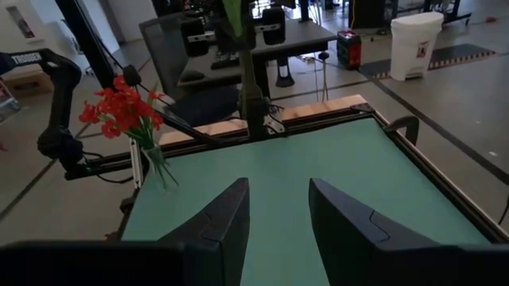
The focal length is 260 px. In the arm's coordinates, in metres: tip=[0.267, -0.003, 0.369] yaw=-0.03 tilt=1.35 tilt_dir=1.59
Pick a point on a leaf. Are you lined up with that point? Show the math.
Leaf: pixel (235, 17)
Going straight down, the gripper lands: below the image
Offset right in the image ~ -0.045 m
Offset up in the image ~ 0.392 m
Image right, in the arm's axes = (cos(yaw), sin(yaw)) = (cos(-0.03), sin(-0.03)) = (1.000, -0.030)
Image up, in the arm's axes = (-sin(yaw), cos(yaw)) = (0.030, 1.000)
Move = offset right * image right + offset up * image up = -0.045 * (1.000, -0.030) + 0.392 * (0.030, 1.000) = (-0.033, 0.393) m
Goal = tip + move = (0.267, -0.003) + (-0.033, 0.393) = (0.234, 0.390) m
Distance to move = sqrt((-0.033)**2 + 0.393**2) = 0.394 m
Lined up (within 0.02 m)? 0.394 >= 0.02, so no
